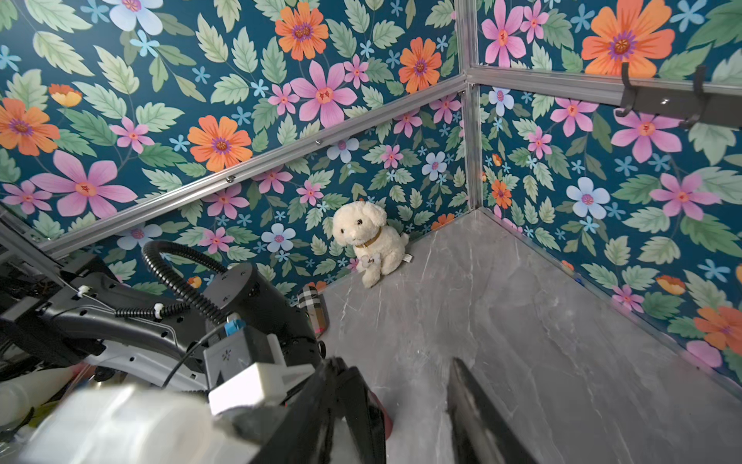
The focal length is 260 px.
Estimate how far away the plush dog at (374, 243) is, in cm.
71.2
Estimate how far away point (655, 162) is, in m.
0.408
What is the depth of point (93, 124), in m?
0.477
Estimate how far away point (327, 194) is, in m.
0.718
